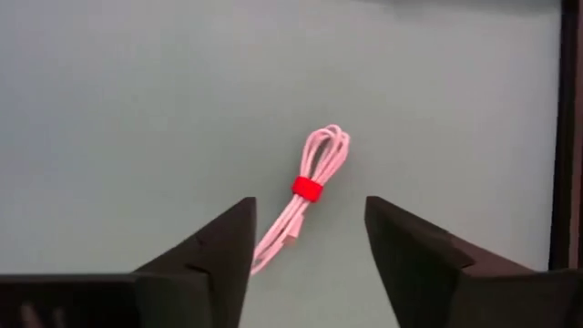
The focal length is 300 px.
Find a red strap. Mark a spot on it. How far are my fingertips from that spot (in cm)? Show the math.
Where the fingertips would meet: at (318, 213), depth ≈ 10.9 cm
Red strap: at (306, 188), depth ≈ 21.4 cm
Ahead = object depth - fingertip depth = 21.4 - 10.9 = 10.5 cm
Right of the fingertips ≈ 0.2 cm
Down from the fingertips ≈ 0.0 cm
Straight-line distance = sqrt(ahead^2 + right^2 + down^2) = sqrt(10.5^2 + 0.2^2 + 0.0^2) = 10.5 cm
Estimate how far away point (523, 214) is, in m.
0.232
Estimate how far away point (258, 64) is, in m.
0.256
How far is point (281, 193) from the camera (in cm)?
24.6
